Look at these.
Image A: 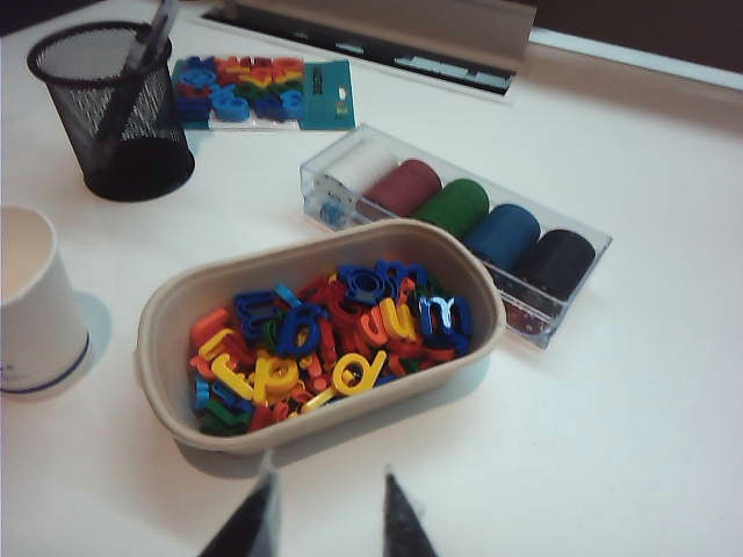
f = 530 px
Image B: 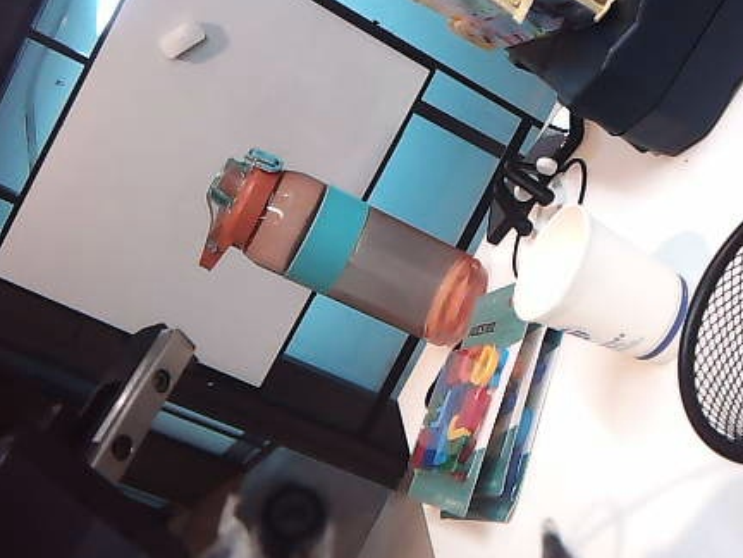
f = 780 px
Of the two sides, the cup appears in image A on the left.
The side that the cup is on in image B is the right.
